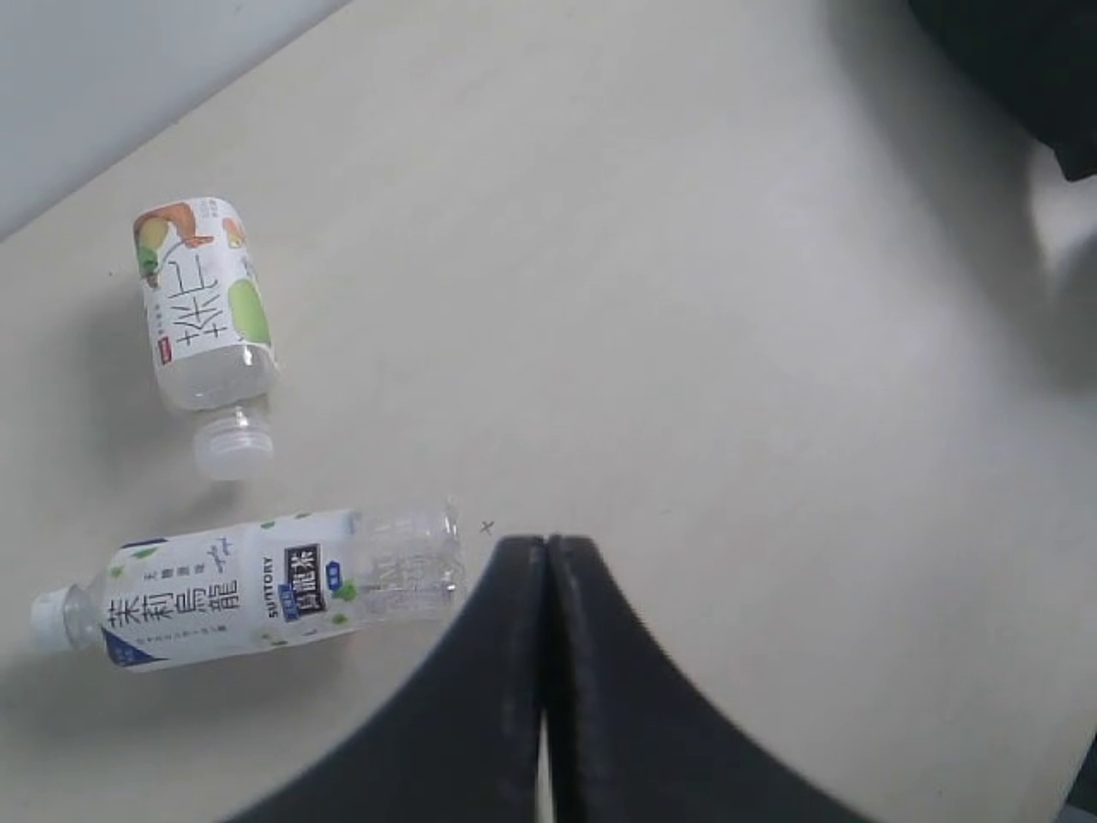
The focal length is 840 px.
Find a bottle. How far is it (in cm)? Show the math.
Position in the image: (299, 578)
Opposite edges: (33, 625), (457, 552)
Size in pixels = √((457 - 33)² + (625 - 552)²) = 430 px
Physical size ≈ 20.6 cm
Distance from the camera = focal length · physical size / size in pixels = 840 · 20.6 / 430 = 40.2 cm
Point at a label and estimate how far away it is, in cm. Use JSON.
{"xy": [203, 304], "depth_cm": 47.8}
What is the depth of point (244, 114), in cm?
63.3
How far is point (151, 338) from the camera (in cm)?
47.6
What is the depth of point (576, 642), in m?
0.088
